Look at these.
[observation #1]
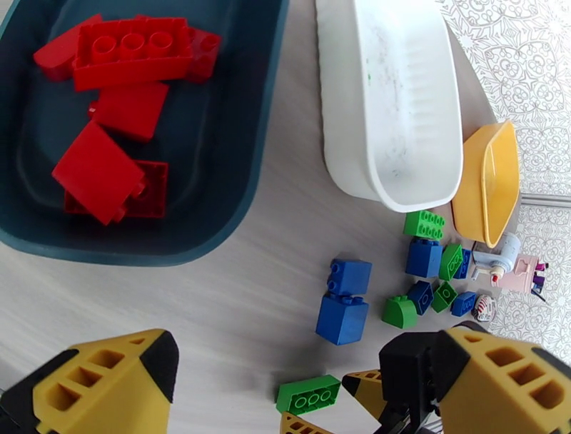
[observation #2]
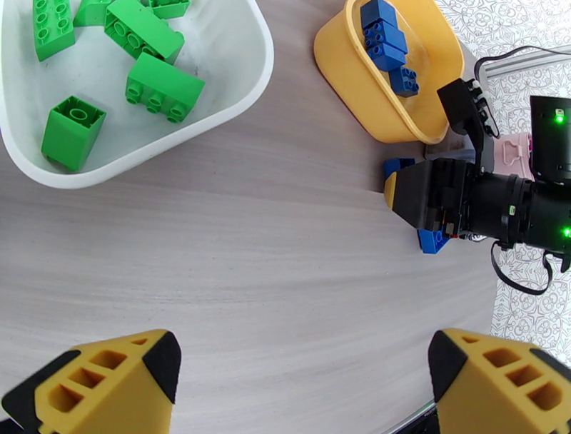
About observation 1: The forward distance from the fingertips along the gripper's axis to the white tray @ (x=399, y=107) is 28 centimeters.
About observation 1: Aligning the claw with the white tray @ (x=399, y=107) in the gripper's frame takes 12 centimeters to the right and 4 centimeters up.
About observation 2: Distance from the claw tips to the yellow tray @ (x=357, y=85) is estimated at 22 centimeters.
